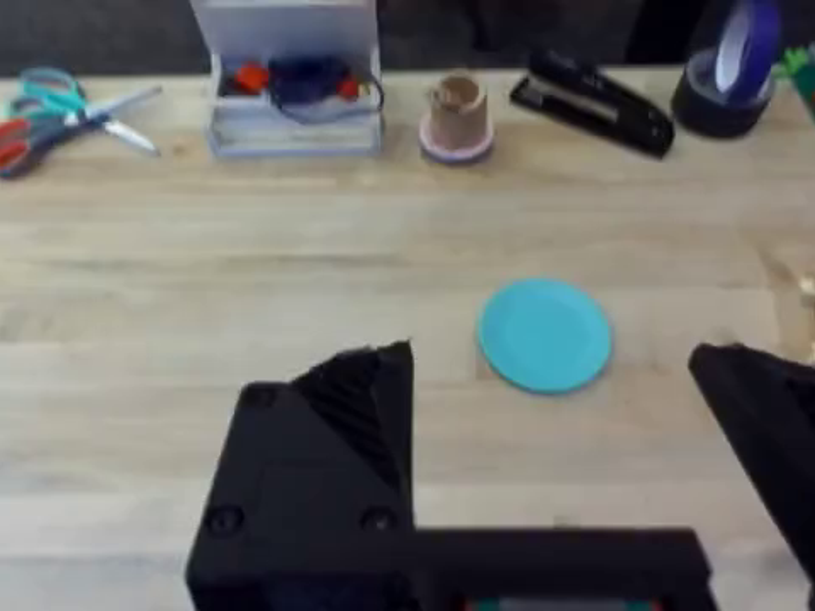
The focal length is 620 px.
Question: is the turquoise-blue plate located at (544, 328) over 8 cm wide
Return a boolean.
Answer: True

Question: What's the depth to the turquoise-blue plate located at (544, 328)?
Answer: 55.1 cm

